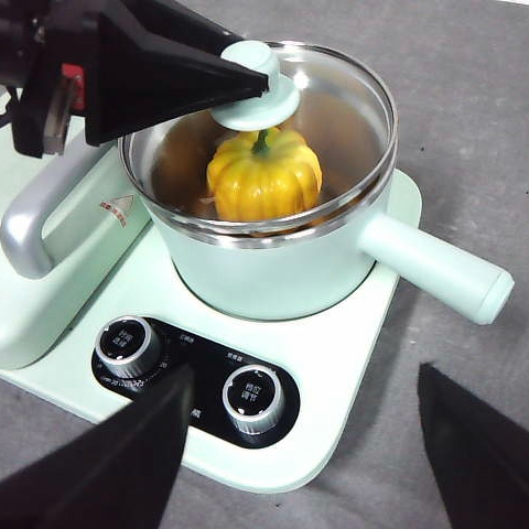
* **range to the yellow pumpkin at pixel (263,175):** 12.8 inches
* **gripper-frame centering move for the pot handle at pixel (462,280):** right 3.2 inches and down 1.2 inches
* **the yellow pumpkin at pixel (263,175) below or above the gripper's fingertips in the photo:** above
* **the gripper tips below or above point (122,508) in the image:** above
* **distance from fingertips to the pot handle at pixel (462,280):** 6.2 inches
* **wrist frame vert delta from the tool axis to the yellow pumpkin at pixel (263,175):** up 0.3 inches
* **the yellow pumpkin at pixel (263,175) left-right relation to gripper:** left
